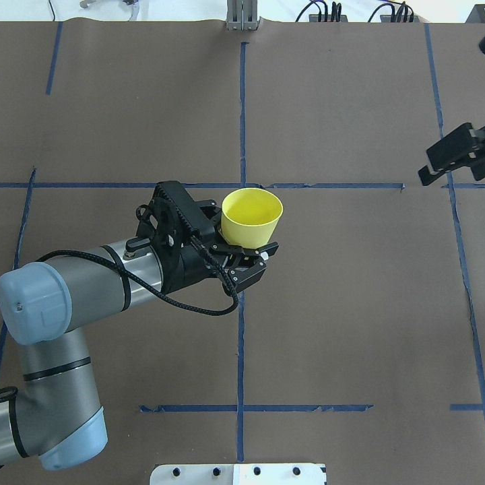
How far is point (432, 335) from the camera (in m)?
0.797
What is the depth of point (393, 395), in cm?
76.5
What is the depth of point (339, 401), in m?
0.761
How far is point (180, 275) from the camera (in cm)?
53.4
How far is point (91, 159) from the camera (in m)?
0.915
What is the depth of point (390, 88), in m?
0.981
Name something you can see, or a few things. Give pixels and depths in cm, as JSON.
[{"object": "aluminium frame post", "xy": [241, 15], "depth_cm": 99.1}]
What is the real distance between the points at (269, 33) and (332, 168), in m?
0.352
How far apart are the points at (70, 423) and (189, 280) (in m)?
0.203
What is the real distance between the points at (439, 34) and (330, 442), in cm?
86.8
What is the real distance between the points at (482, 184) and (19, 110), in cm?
92.3
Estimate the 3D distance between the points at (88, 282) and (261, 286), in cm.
40.4
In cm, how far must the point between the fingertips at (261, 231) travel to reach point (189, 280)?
14.6
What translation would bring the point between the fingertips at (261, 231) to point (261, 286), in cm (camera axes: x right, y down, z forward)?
0.3, 9.3, 17.4
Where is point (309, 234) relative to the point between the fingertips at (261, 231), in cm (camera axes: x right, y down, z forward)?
9.2, 0.0, 21.0
